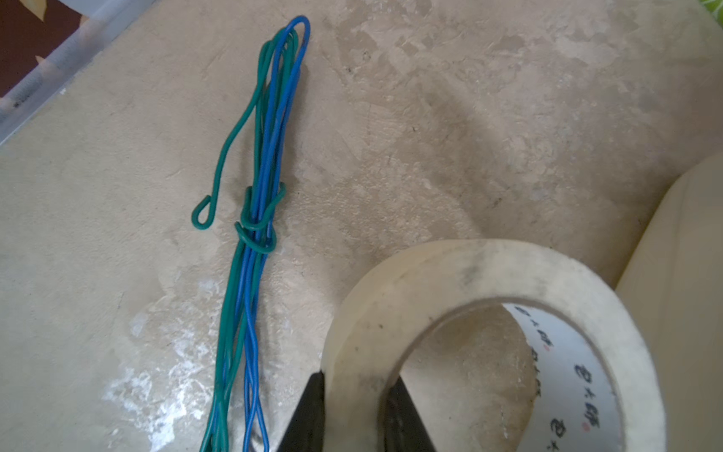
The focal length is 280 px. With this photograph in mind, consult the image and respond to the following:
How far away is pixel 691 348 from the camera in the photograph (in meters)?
0.124

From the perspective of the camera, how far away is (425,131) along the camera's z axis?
18.2 cm

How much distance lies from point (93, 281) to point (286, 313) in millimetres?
101

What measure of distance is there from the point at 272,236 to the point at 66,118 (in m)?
0.126

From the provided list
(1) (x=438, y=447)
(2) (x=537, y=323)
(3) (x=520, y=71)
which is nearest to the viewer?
(2) (x=537, y=323)

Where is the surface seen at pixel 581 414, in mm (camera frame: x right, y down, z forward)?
(78, 63, 102)

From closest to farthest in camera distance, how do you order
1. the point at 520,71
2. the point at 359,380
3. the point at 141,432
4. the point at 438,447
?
the point at 359,380 → the point at 141,432 → the point at 438,447 → the point at 520,71

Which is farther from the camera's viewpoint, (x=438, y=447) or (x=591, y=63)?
(x=591, y=63)

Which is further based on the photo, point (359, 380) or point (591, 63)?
point (591, 63)

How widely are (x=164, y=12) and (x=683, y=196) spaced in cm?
32.9

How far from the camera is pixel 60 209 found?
147 millimetres

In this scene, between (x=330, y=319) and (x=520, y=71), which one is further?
(x=520, y=71)

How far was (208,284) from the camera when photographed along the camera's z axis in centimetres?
15.6

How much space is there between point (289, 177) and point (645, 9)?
0.949ft

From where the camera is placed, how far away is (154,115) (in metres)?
0.158

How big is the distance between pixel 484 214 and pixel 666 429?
11.6cm

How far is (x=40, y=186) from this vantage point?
0.147 metres

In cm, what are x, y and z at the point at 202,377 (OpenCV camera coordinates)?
(-8.7, 7.7, 15.2)

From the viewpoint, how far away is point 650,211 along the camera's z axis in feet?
0.671

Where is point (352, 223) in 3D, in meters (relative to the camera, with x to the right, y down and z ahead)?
(-0.006, -0.001, 0.171)

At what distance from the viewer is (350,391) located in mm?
77

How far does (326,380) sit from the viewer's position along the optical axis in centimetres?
8.1

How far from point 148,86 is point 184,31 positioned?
0.122 ft
